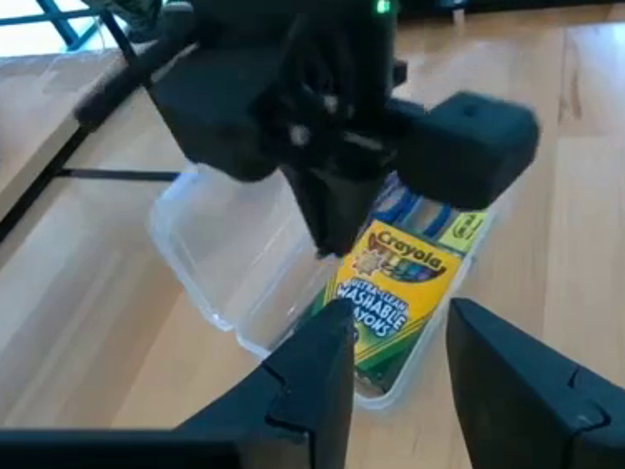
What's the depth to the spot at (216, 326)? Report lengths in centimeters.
Roughly 42 cm from the viewpoint.

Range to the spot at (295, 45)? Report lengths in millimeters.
It's 186 mm away.

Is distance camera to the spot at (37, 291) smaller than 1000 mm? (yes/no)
yes

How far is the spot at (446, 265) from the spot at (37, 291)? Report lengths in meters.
It's about 0.37 m.

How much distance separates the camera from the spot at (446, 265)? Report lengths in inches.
The spot at (446, 265) sits about 15 in away.

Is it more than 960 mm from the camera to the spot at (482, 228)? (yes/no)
no

